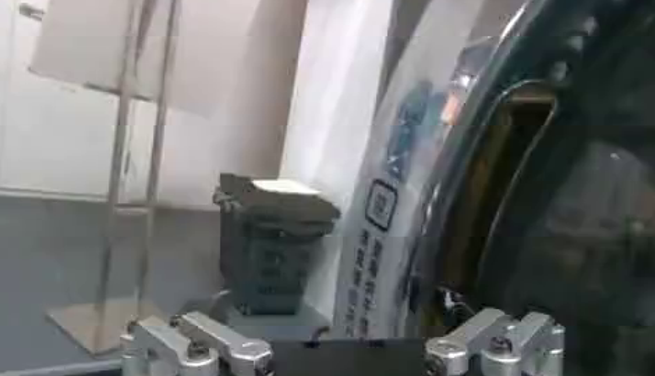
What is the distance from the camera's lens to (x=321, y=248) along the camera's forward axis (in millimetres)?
1538

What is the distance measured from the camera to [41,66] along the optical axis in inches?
43.90

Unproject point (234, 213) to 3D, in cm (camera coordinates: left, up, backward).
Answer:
(29.9, -8.3, -145.4)

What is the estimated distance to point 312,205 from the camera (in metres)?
1.499

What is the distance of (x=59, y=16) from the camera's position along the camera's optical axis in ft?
3.603

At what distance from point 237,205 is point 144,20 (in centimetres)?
60.2

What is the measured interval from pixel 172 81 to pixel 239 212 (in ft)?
1.474

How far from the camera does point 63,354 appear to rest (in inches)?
44.06

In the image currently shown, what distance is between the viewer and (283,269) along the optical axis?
1.462 m

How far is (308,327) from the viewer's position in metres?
1.438

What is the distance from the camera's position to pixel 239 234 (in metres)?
1.447

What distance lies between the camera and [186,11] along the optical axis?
4.347 ft

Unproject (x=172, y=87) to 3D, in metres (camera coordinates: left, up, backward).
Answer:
(0.476, 0.309, -1.374)

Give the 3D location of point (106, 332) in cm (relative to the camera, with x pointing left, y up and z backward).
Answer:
(59.9, -39.0, -120.5)
